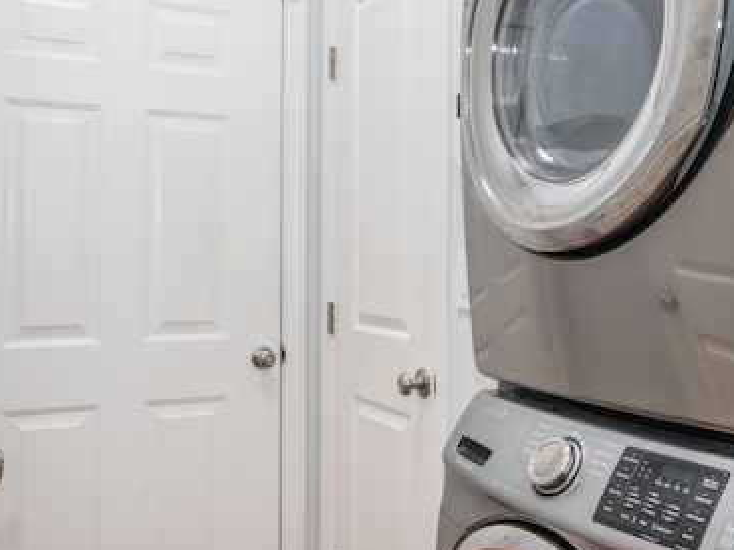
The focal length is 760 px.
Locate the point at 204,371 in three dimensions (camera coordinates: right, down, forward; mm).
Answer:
(-473, 282, 2276)

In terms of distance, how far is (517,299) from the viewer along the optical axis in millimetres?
1151

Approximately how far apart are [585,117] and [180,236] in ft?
4.85

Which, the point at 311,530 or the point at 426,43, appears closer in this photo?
the point at 426,43

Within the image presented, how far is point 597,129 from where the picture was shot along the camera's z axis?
1.00 m

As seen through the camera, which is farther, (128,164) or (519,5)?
(128,164)

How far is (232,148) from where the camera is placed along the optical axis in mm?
2292

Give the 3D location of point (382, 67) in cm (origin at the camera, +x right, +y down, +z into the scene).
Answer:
(4, -55, 199)

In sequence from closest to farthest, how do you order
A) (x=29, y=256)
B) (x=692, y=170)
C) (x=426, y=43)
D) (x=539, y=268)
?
(x=692, y=170)
(x=539, y=268)
(x=426, y=43)
(x=29, y=256)

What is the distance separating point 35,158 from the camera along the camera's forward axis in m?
2.08

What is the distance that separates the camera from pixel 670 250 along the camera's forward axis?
87cm

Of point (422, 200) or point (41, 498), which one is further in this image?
point (41, 498)

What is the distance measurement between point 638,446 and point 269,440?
160 cm

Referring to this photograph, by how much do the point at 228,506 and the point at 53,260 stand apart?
87 cm

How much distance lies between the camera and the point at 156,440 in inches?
88.0

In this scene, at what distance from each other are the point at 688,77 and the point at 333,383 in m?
1.63

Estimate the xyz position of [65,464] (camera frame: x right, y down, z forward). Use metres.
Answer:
(-0.82, 0.51, 2.14)

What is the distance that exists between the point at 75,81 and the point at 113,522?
122 cm

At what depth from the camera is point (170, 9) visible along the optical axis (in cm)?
221

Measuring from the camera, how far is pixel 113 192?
2163mm

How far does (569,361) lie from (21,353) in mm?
1591

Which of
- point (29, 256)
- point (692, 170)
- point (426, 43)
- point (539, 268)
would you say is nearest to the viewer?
point (692, 170)

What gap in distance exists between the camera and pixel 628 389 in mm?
946
